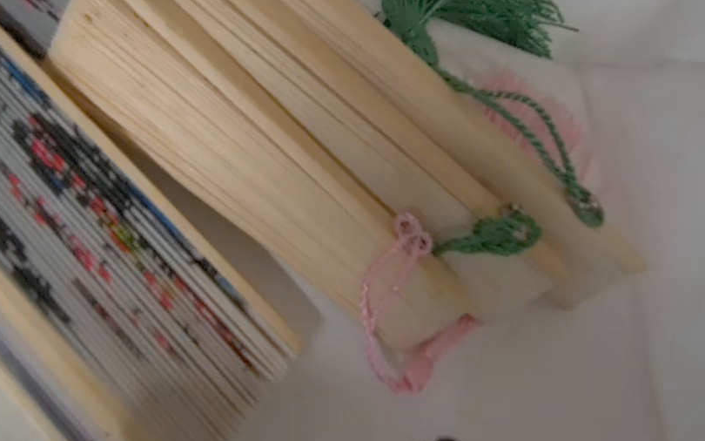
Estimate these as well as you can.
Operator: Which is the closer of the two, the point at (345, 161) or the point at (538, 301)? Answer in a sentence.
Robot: Measured from the camera, the closer of the point at (345, 161) and the point at (538, 301) is the point at (345, 161).
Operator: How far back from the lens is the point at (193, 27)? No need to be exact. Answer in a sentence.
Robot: Measured from the camera, the point at (193, 27) is 12 centimetres away.
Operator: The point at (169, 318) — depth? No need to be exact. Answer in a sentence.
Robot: The point at (169, 318) has a depth from the camera of 13 centimetres.
